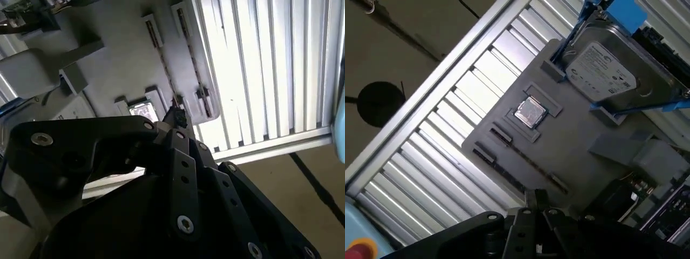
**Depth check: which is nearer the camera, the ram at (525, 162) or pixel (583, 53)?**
pixel (583, 53)

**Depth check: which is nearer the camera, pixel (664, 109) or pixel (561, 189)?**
pixel (664, 109)

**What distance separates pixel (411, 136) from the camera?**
about 308 mm

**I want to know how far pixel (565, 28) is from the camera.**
about 305 mm

